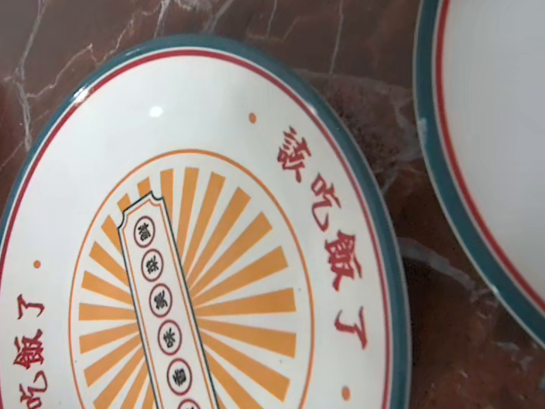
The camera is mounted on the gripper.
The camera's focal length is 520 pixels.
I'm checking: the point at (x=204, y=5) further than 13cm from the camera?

Yes.

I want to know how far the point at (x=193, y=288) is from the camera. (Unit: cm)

20.5cm.

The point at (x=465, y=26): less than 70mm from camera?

No.

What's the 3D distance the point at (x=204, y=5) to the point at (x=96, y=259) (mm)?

118mm.

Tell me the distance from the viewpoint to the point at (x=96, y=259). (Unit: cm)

23.6cm.

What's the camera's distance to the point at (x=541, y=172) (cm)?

14.2cm.

